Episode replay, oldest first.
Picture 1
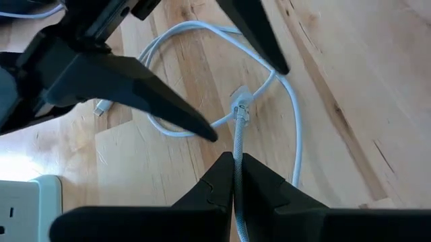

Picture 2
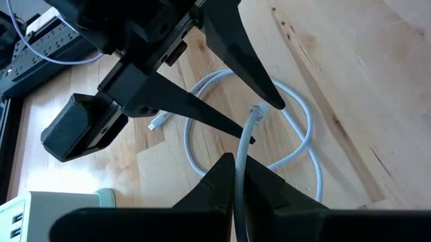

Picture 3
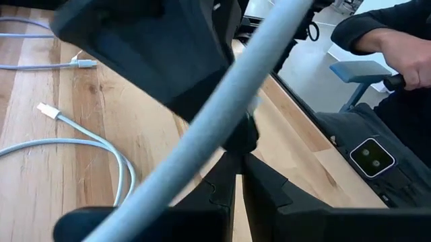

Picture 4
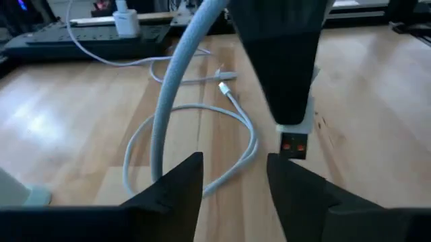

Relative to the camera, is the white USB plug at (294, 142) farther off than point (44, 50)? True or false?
False
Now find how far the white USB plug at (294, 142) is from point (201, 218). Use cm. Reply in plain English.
About 11.3 centimetres, straight-line.
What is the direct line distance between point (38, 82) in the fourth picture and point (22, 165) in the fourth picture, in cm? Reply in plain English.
They're about 19.3 centimetres apart.
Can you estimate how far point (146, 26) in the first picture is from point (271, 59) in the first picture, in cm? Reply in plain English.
It comes to 19.9 centimetres.
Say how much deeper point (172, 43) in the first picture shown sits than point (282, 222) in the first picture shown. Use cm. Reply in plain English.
Around 18.0 centimetres, I think.
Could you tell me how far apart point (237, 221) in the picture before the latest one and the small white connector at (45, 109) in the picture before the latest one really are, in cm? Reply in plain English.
Somewhere around 23.6 centimetres.
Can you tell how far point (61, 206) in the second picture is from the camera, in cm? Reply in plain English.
Its depth is about 21.2 centimetres.
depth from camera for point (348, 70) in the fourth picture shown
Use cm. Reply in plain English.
The depth is 31.8 centimetres.
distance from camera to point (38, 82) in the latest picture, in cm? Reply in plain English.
Around 35.6 centimetres.
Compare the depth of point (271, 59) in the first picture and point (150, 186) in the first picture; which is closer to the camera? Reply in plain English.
The closer one is point (271, 59) in the first picture.
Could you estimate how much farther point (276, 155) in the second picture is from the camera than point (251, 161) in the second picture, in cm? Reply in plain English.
Around 11.0 centimetres deeper.
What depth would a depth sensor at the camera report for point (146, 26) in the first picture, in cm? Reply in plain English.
Approximately 25.2 centimetres.
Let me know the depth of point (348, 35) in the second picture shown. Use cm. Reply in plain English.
That's 20.9 centimetres.
